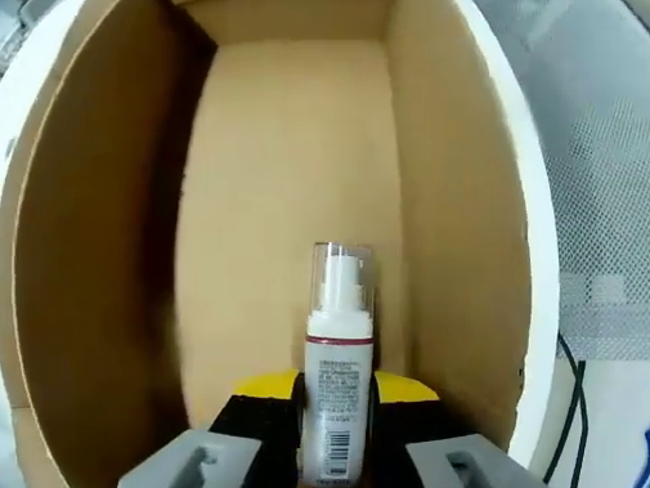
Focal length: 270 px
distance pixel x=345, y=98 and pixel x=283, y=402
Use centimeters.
15.6
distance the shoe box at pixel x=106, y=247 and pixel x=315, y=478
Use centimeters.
13.7
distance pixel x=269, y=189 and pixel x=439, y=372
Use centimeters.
11.6
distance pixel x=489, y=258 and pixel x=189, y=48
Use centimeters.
20.9
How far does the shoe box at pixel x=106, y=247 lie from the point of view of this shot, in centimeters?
9.5
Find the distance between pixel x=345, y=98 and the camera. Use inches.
5.7
